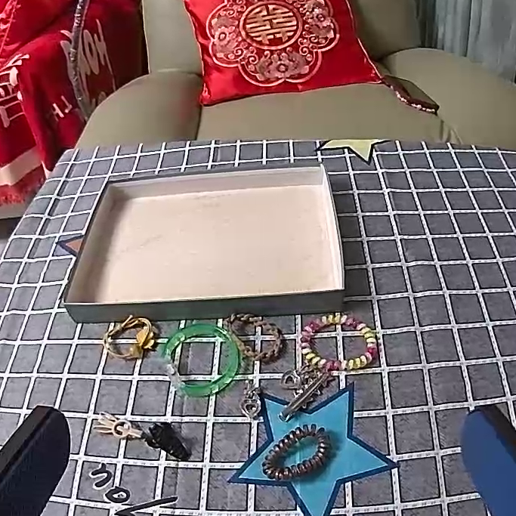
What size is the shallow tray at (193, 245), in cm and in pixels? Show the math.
Real size ≈ 30.5 cm
Edge pixels: (78, 253), (339, 237)
Size in the image = √((339 − 78)² + (253 − 237)²) = 261 px
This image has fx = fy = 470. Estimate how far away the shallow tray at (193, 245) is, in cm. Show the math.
Distance = focal length × real size ÷ size in the image = 470 × 30.5 ÷ 261 = 54.9 cm
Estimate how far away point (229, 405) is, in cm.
40.7
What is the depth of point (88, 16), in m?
1.178
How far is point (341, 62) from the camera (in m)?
0.978
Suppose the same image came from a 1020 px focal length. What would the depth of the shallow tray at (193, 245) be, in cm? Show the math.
Distance = focal length × real size ÷ size in the image = 1020 × 30.5 ÷ 261 = 119.2 cm
